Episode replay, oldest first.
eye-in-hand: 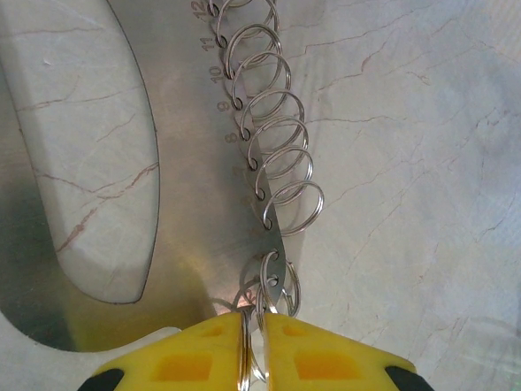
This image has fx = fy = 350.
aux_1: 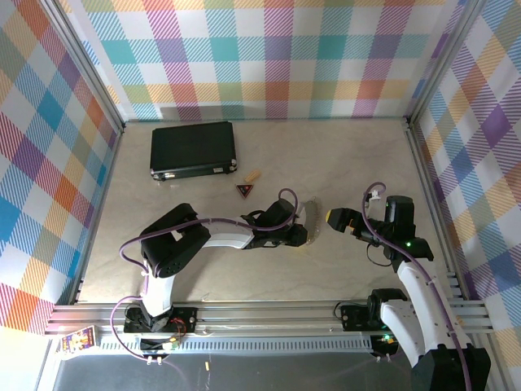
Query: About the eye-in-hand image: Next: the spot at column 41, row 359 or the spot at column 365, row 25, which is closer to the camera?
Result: The spot at column 41, row 359
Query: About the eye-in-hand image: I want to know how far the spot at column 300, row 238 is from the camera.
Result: Approximately 128 millimetres
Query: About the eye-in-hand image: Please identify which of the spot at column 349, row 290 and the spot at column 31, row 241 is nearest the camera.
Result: The spot at column 31, row 241
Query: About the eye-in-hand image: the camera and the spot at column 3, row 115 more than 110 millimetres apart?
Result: No
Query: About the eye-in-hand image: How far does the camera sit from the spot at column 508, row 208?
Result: Approximately 249 millimetres
